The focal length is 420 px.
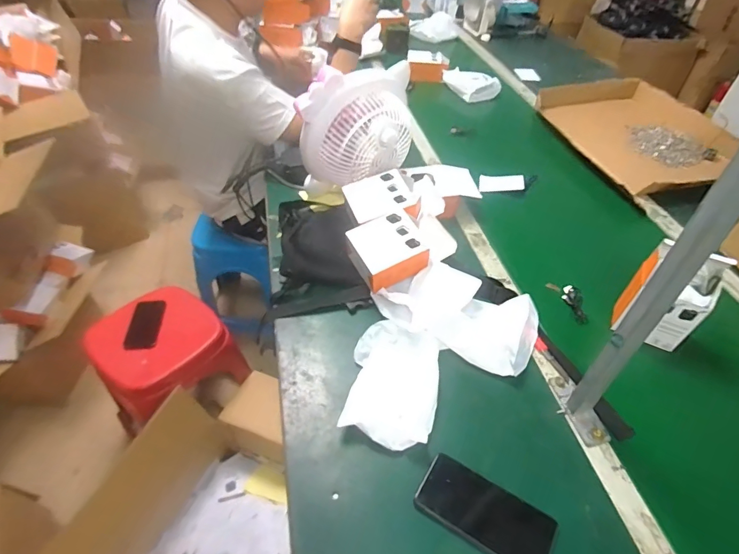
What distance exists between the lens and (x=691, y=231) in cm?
37.7

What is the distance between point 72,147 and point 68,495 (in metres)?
1.002

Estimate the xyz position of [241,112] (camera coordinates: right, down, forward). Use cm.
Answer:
(-26.7, -34.4, 92.4)

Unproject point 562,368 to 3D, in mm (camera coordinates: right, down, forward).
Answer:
(298, 142, 636)

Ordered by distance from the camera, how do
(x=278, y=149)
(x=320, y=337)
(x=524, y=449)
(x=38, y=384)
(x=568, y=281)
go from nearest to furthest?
(x=524, y=449)
(x=320, y=337)
(x=568, y=281)
(x=278, y=149)
(x=38, y=384)

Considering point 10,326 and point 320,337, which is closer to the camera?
point 320,337

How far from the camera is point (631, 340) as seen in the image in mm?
468

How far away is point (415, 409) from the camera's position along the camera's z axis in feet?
1.879

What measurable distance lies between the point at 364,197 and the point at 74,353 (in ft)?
3.481

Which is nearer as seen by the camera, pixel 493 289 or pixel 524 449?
pixel 524 449

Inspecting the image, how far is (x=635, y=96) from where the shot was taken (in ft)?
4.136

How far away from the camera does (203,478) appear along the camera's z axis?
1.082 m

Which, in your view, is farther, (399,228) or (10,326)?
(10,326)

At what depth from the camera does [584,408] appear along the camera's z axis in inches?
22.64

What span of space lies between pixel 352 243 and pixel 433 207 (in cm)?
19.8

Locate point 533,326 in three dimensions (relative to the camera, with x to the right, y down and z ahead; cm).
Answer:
(26.1, 8.0, 66.3)

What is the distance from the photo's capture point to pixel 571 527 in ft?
1.583

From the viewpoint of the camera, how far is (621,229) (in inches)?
33.29

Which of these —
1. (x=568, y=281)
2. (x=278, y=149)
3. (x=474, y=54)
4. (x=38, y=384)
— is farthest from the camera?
(x=474, y=54)

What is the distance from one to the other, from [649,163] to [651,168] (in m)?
0.026

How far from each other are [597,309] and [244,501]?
3.073 feet

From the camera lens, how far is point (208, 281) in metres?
1.338

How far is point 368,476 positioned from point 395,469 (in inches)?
1.37
